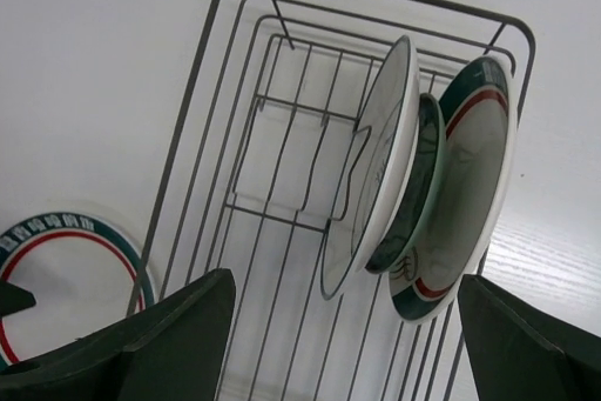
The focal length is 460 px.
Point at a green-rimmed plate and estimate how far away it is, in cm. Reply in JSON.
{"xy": [425, 180], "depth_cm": 31.5}
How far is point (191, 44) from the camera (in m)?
0.47
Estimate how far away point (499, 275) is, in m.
0.44
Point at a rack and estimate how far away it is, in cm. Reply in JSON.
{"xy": [333, 389], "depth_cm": 44.6}
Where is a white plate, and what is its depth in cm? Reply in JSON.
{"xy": [387, 174], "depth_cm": 25.5}
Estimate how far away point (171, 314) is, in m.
0.10
